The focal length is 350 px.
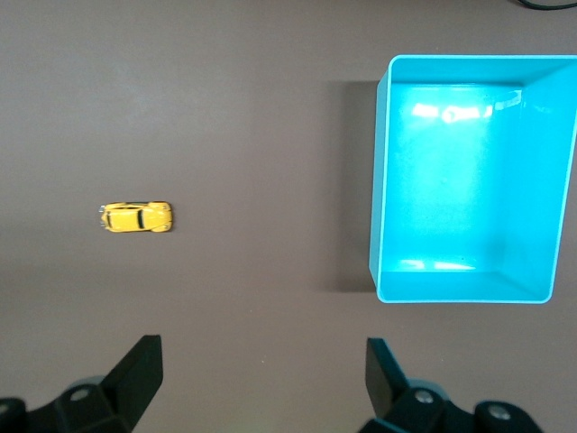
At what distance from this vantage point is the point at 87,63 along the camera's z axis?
52.0cm

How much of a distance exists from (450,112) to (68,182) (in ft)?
1.992

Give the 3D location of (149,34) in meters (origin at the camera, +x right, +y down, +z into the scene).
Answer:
(-0.210, -0.271, 0.512)

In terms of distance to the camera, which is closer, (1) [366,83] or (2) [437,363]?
(1) [366,83]

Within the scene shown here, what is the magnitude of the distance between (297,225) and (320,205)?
49 millimetres

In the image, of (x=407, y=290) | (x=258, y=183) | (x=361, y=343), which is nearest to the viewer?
(x=407, y=290)

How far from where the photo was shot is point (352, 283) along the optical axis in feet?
1.896

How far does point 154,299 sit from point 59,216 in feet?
0.668

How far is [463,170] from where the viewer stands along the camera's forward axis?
0.543 metres

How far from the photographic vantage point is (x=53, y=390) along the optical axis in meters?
0.620

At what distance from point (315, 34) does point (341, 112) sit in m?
0.118

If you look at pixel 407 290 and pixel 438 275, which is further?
pixel 438 275

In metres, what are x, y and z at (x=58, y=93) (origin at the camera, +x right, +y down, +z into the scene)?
(-0.356, -0.191, 0.528)

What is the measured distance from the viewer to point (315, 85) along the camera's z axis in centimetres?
52.3

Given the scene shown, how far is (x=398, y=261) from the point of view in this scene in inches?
22.47

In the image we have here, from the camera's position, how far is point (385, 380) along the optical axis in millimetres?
117

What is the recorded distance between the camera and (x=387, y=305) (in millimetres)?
584

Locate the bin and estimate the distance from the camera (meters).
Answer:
(460, 287), 0.516 meters
